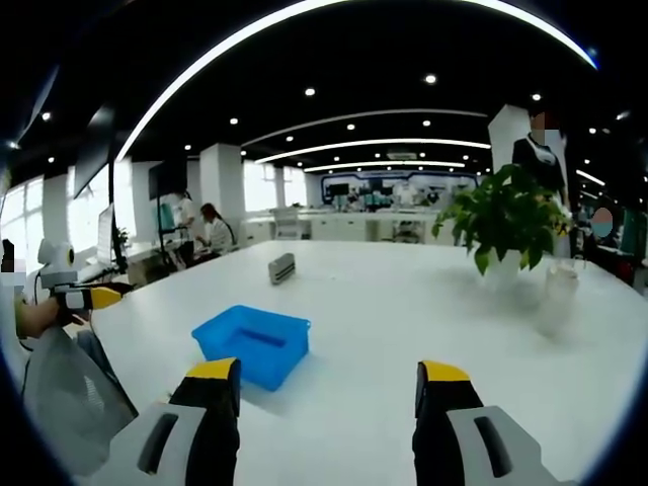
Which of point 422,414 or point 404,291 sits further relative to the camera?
point 404,291

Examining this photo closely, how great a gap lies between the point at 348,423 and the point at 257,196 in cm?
575.7

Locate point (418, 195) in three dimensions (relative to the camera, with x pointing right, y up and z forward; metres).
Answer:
(2.267, 1.569, 4.770)

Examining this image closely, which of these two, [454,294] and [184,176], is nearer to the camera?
[454,294]

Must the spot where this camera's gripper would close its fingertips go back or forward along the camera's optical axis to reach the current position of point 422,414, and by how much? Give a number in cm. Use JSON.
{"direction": "back", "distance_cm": 3.4}

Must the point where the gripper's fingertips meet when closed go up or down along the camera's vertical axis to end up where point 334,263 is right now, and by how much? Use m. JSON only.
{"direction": "up", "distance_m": 0.046}

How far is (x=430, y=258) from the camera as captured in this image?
0.781 metres

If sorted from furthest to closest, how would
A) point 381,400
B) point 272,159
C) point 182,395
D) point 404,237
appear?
point 272,159
point 404,237
point 381,400
point 182,395

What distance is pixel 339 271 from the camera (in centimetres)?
70.5

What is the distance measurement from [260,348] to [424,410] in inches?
11.60

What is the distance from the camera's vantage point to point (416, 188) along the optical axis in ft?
15.662

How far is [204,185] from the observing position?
12.437 feet

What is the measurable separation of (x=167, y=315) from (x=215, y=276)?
0.964ft

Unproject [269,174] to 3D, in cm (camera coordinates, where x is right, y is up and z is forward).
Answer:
(-157.2, 234.4, 543.4)

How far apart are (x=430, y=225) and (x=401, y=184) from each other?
293.6 centimetres

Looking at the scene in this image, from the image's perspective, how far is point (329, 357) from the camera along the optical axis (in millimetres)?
308

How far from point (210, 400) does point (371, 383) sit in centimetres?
22.3

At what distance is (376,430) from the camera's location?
0.173 m

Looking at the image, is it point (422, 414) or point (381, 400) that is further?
point (381, 400)

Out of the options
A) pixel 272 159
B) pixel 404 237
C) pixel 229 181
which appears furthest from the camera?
pixel 272 159

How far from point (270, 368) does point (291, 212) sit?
3.087 m

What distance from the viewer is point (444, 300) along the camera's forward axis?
0.453 metres

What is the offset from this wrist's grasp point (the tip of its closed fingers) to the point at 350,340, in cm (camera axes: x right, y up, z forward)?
(3.7, -7.8, 22.2)

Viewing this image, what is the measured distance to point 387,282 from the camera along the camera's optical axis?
0.587 metres

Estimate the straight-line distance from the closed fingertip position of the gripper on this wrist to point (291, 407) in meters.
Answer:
0.156

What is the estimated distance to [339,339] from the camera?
35.4cm

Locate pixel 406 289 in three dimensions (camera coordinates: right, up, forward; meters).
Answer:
(0.211, -0.078, 0.535)
